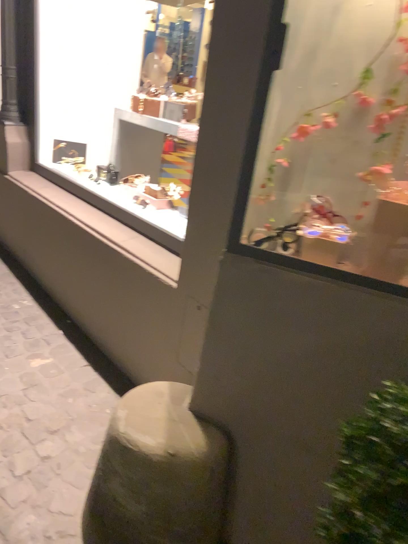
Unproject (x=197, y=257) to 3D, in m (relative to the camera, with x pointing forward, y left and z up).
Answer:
(1.56, 0.02, 0.03)

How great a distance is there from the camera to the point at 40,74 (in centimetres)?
269

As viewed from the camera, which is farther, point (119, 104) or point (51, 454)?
point (119, 104)

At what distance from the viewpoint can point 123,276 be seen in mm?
1953

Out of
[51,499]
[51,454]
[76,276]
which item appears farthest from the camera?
[76,276]

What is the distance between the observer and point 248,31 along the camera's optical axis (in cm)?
122

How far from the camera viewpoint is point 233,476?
51.9 inches

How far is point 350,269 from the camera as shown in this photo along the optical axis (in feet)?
3.58

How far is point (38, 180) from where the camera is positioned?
2697 millimetres

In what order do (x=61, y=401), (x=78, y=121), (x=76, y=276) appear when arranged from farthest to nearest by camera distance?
(x=78, y=121)
(x=76, y=276)
(x=61, y=401)

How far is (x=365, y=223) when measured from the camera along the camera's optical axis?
1.13 metres

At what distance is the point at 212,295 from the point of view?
1.23m

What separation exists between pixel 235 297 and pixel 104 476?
631 millimetres

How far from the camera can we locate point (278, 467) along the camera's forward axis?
50.9 inches

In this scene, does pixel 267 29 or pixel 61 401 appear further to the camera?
pixel 61 401

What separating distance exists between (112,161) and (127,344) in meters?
1.49

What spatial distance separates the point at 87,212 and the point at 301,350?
151 centimetres

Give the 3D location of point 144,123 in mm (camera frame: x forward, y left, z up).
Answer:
(2611, 341, 828)

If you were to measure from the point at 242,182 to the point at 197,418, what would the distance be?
2.25ft

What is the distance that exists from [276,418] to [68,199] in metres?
1.72

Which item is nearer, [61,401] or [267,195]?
[267,195]

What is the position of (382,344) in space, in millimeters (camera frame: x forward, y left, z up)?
(1097, -436, -190)

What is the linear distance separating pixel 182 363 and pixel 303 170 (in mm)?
883
